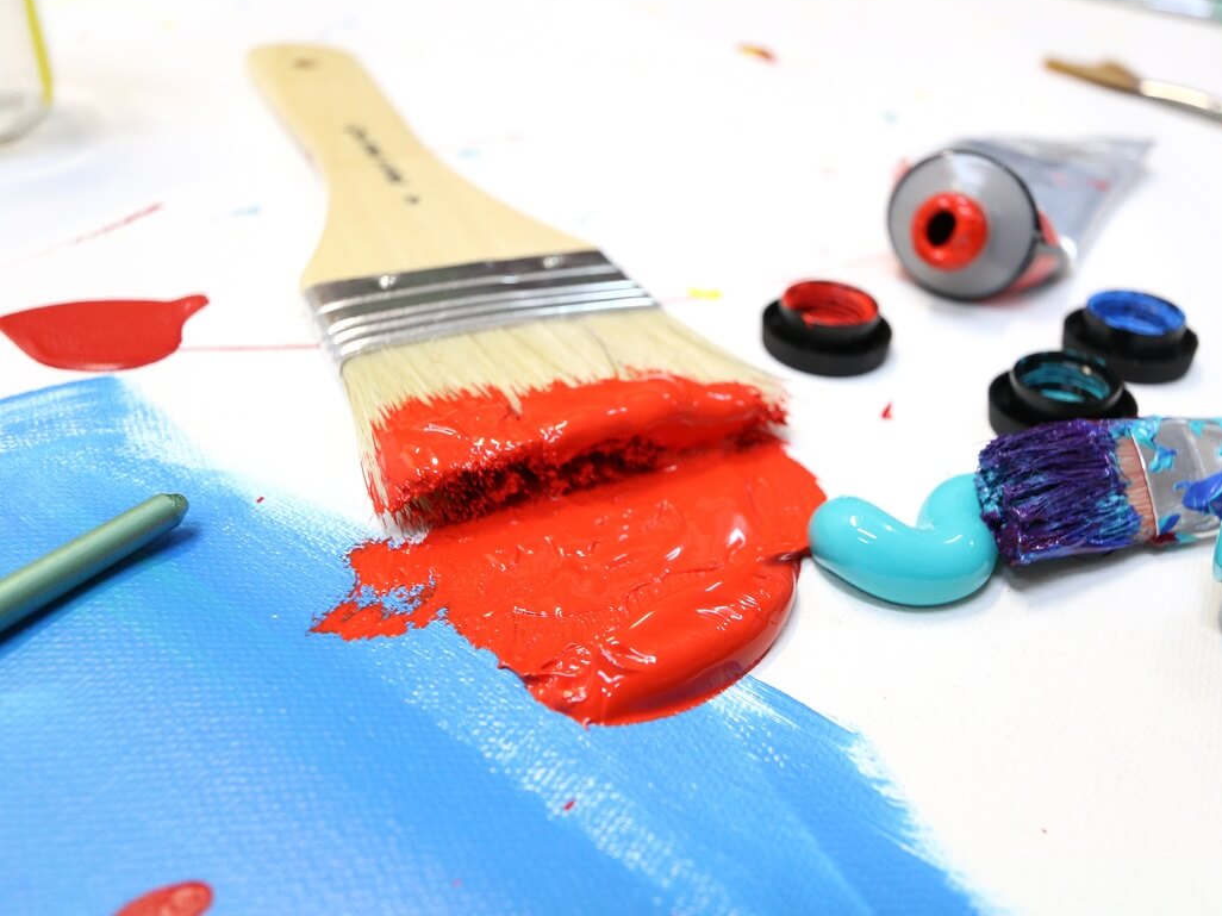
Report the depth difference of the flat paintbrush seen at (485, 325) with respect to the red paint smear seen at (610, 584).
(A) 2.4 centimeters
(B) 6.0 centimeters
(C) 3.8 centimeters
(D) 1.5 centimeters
C
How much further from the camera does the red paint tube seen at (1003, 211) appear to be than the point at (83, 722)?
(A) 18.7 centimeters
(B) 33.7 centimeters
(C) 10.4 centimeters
C
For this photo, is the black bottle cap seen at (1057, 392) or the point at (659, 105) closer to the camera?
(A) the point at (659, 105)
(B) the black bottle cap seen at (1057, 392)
B
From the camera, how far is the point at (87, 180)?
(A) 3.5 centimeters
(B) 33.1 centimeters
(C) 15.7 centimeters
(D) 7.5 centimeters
B
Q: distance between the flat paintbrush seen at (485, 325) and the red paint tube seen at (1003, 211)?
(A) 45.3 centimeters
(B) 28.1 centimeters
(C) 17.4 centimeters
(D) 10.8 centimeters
D
